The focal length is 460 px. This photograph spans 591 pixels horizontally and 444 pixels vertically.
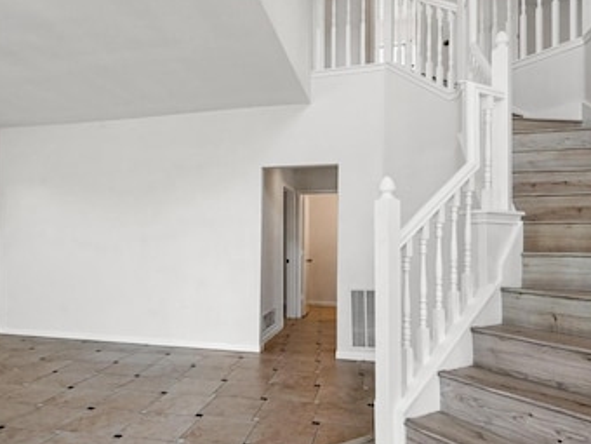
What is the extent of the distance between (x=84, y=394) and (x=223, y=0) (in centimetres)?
308

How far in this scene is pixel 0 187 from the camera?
5925 millimetres

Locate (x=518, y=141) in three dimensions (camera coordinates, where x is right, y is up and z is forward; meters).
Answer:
(1.75, 0.62, 3.91)

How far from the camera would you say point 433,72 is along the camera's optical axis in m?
5.72

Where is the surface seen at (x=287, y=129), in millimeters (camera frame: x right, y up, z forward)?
(-116, 982, 5106)

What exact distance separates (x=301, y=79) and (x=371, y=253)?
71.5 inches

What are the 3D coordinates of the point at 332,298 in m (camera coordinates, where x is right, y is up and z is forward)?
(0.69, -1.54, 9.15)

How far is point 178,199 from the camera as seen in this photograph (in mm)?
5366

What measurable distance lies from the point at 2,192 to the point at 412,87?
17.3 ft

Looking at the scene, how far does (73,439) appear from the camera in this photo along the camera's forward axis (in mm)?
2687

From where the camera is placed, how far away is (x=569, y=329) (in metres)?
2.23

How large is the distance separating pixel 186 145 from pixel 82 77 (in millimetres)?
1396

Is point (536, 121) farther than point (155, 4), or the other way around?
point (536, 121)

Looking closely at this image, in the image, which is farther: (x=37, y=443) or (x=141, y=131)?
(x=141, y=131)

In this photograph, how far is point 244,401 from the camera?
11.4 feet

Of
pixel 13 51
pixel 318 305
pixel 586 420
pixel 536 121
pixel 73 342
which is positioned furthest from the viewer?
pixel 318 305

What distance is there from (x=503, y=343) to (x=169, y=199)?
4.10 metres

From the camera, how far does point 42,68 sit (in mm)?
4067

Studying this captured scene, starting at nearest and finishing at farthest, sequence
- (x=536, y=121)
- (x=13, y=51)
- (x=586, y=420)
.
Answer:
(x=586, y=420) → (x=13, y=51) → (x=536, y=121)

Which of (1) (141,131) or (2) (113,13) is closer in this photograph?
(2) (113,13)

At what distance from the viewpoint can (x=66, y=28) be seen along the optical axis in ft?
10.9

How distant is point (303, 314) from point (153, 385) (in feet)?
13.9

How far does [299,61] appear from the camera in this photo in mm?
4301
